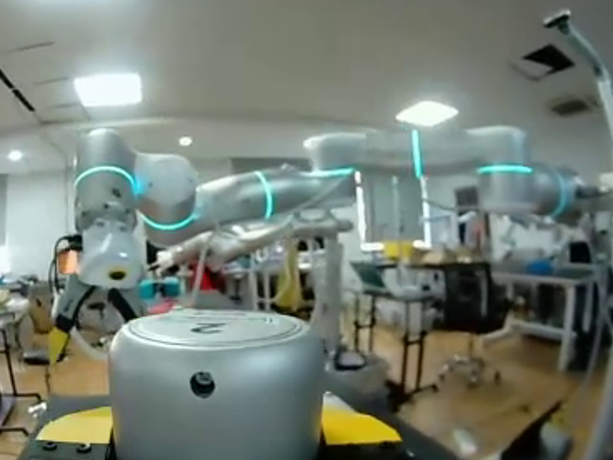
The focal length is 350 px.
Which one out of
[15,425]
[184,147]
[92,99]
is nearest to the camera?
[15,425]

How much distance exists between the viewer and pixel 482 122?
4494 millimetres

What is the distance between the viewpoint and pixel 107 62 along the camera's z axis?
2290 mm

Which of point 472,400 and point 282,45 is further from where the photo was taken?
point 282,45

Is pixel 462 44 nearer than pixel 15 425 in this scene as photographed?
No

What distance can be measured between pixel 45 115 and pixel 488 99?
16.524 ft

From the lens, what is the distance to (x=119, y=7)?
5.518 ft

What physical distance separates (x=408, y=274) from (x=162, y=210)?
14.258ft

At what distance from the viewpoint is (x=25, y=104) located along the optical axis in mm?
2462

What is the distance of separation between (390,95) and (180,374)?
412.5 cm

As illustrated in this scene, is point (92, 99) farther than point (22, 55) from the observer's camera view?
Yes

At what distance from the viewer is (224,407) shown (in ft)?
0.20

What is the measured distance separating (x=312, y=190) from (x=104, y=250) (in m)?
0.46

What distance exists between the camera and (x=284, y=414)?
0.07 metres

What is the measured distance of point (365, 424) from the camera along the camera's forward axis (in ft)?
0.29

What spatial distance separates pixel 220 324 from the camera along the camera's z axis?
82mm

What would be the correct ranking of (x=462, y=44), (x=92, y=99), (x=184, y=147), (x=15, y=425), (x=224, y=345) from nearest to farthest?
1. (x=224, y=345)
2. (x=15, y=425)
3. (x=462, y=44)
4. (x=92, y=99)
5. (x=184, y=147)

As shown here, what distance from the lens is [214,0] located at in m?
1.88

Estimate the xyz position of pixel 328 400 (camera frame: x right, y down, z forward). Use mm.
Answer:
(60, 350, 676)

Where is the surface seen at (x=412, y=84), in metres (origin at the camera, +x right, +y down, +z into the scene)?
(1.184, -1.532, 3.428)

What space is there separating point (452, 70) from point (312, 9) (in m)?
1.67

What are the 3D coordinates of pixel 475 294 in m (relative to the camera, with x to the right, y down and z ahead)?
(1.339, 0.455, 2.500)

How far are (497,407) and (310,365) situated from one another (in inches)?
98.05
